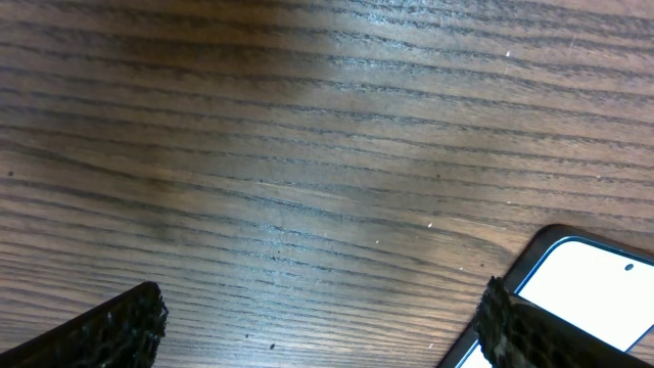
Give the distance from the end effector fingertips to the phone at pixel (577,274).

3.9 in.

